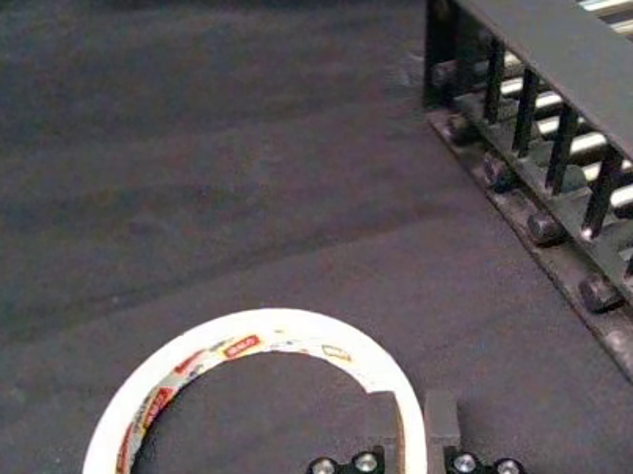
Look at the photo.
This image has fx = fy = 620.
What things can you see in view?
I can see a white ring like a roll of tape, a black slatted frame with shiny metal rods, dark cloth and my gripper's fingers.
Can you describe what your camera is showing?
My gripper is at a white ring with a printed inner side on a dark cloth surface, with a black frame holding shiny metal rods at the upper right.
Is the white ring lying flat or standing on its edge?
It looks to be lying flat on the dark surface.
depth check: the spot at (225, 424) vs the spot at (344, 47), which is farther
The spot at (344, 47).
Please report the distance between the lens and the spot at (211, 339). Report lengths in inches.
Roughly 7.9 inches.
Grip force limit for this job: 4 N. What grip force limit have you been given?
4 N.
